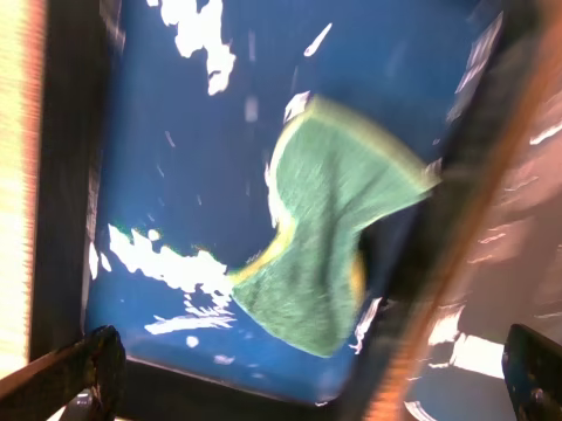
Say the depth of the small black-rimmed tray at <173, 139>.
Answer:
20.2 cm.
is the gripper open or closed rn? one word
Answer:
Open
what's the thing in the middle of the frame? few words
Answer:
a green and yellow sponge or cloth
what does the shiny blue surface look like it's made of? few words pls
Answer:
glossy plastic, by the look of it
